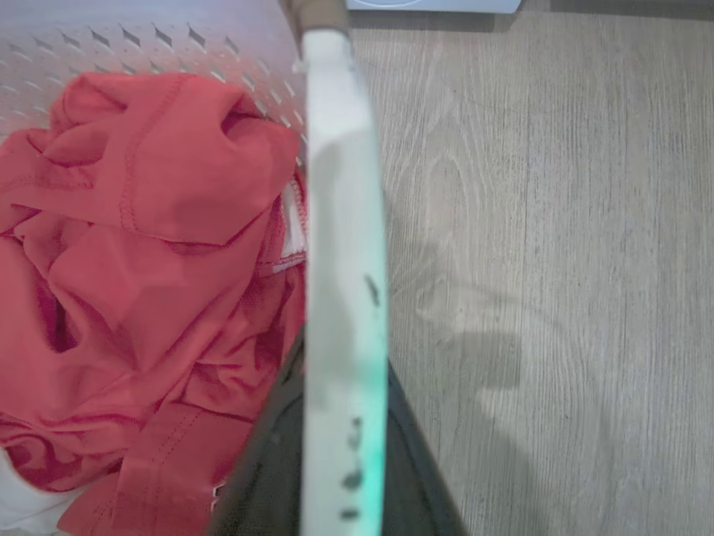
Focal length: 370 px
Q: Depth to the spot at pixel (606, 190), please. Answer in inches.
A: It's 13.0 inches away.
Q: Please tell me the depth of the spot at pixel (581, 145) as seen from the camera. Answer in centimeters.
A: Maybe 33.7 centimeters.
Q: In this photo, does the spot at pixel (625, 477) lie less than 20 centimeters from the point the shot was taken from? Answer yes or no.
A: no
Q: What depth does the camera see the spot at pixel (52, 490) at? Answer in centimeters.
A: It's about 14.8 centimeters away.
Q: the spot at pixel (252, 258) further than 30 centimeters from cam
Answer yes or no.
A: no
